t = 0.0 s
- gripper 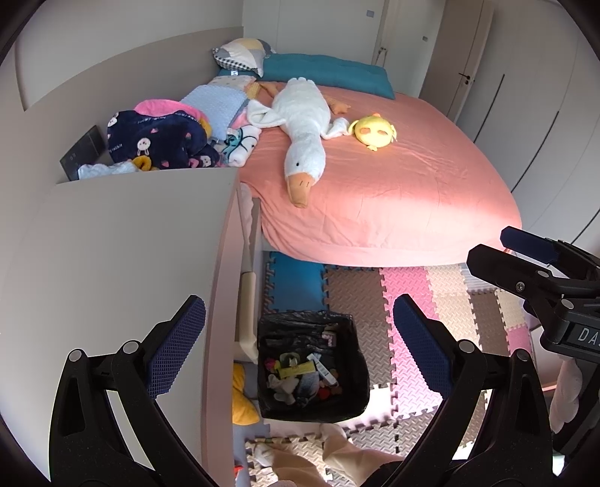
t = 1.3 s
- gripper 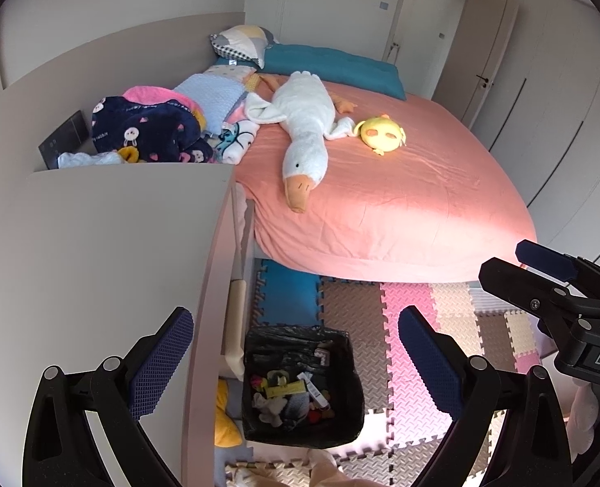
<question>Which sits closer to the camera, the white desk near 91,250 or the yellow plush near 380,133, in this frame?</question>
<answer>white desk</answer>
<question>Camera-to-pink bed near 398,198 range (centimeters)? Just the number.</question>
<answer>83.1</answer>
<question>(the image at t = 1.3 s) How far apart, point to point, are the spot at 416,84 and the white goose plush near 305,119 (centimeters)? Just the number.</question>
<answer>383.1</answer>
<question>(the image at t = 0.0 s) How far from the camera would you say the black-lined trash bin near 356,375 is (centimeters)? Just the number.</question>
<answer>67.2</answer>
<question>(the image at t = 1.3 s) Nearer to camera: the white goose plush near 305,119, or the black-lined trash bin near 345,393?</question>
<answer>black-lined trash bin</answer>
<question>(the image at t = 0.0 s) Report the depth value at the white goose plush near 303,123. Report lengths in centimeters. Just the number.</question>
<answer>83.3</answer>
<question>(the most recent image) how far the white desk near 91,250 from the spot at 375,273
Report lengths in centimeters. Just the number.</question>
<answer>101.7</answer>
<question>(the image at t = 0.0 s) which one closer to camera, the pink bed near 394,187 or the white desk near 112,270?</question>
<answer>white desk</answer>
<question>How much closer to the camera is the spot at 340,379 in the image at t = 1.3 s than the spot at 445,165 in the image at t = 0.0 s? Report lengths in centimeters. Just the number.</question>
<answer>23.9</answer>
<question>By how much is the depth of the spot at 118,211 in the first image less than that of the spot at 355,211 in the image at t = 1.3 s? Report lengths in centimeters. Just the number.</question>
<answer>53.9</answer>
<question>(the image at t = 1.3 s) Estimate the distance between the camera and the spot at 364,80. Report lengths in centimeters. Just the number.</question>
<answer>151.9</answer>
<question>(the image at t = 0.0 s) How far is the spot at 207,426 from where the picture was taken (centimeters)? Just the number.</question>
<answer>15.0</answer>
